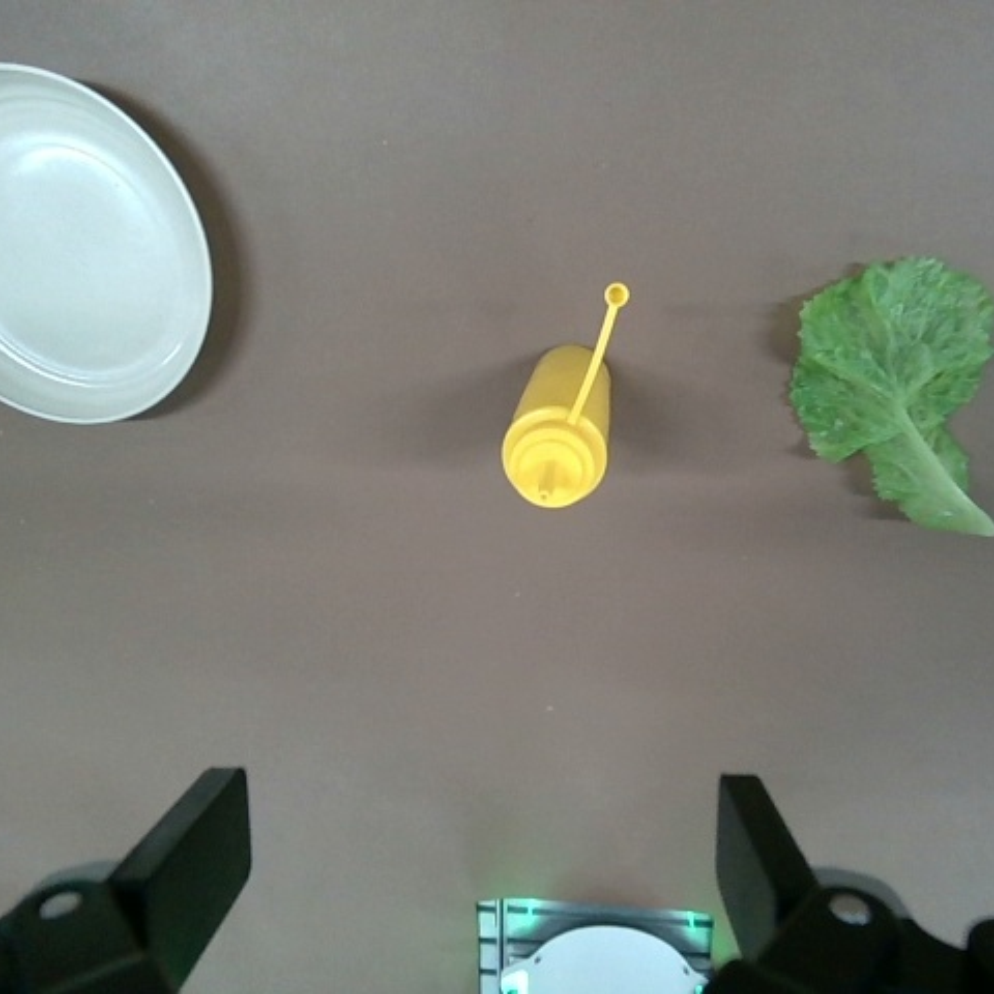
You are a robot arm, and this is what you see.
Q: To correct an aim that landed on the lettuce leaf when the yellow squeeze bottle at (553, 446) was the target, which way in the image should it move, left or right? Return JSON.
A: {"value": "left"}
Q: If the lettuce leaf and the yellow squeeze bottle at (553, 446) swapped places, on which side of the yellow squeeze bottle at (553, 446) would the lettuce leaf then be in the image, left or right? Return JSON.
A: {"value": "left"}
